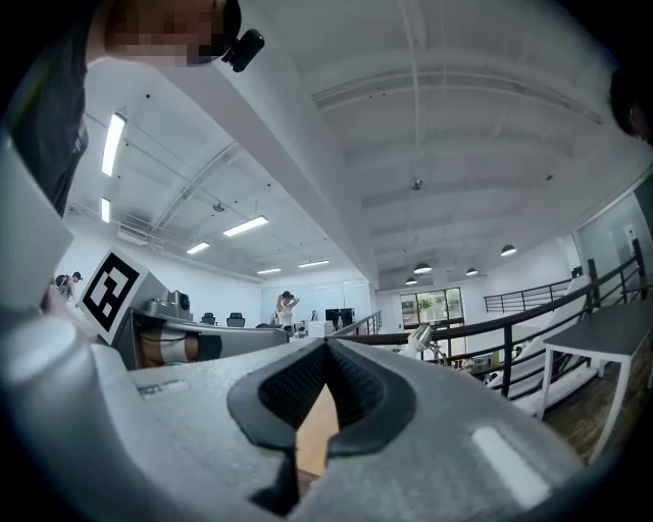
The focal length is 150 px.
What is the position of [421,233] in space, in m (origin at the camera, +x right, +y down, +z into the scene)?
(3.288, -0.918, 4.839)

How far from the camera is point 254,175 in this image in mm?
2583

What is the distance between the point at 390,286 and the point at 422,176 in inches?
205.48

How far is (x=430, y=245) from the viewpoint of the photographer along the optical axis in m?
5.419

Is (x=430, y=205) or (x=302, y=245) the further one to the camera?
(x=302, y=245)

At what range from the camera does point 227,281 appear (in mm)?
5742

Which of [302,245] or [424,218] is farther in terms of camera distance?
[302,245]

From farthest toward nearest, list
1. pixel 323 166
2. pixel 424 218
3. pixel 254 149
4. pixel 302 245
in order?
pixel 302 245 > pixel 424 218 > pixel 323 166 > pixel 254 149

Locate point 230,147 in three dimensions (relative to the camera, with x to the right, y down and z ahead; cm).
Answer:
(-137.4, -159.7, 166.7)

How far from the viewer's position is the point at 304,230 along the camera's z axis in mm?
4815

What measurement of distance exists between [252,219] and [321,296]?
13.601 feet

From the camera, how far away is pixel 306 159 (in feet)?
3.492

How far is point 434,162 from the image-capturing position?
234.3 cm

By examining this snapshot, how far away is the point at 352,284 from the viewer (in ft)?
19.180

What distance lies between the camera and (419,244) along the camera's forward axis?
5.516 meters

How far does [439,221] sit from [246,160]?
17.762 ft

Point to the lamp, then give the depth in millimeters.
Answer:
(418,335), 349 millimeters

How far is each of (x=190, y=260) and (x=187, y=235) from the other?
948mm
